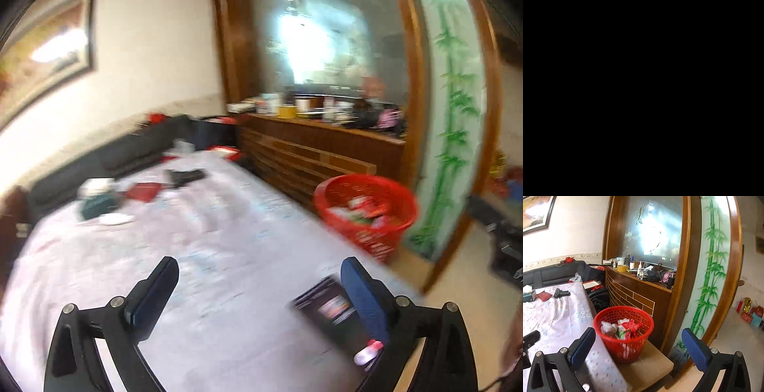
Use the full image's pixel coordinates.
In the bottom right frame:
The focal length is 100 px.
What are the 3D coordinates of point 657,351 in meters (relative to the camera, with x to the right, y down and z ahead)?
(0.069, 0.267, 0.432)

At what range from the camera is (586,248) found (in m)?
1.555

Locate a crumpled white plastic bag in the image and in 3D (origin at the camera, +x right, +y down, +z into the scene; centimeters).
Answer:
(608, 328), at (-12.1, 11.8, 33.5)

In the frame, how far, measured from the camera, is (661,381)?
374 mm

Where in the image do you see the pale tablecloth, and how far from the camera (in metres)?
(561, 317), 0.339 metres

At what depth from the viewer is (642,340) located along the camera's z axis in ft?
0.981

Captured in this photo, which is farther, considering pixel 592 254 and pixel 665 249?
pixel 592 254

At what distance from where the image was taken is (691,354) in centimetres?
7.9

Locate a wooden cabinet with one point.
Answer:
(640,296)

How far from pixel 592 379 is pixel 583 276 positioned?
152.1cm

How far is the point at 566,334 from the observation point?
0.265 meters

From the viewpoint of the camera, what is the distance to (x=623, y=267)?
2.867 ft

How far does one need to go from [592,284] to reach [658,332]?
3.394 feet

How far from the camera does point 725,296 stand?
30.9 cm

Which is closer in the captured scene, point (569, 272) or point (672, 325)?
point (672, 325)

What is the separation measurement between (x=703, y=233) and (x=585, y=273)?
148.8cm

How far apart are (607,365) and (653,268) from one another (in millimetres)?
662

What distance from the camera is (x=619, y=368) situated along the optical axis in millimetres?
320

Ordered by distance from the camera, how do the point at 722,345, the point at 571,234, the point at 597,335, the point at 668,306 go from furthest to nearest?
the point at 571,234 > the point at 722,345 > the point at 668,306 > the point at 597,335

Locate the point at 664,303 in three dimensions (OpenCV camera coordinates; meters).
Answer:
(0.122, 0.056, 0.599)

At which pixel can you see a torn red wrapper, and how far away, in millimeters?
(631,326), 352 millimeters

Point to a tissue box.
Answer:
(527,296)

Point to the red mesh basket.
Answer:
(623,348)
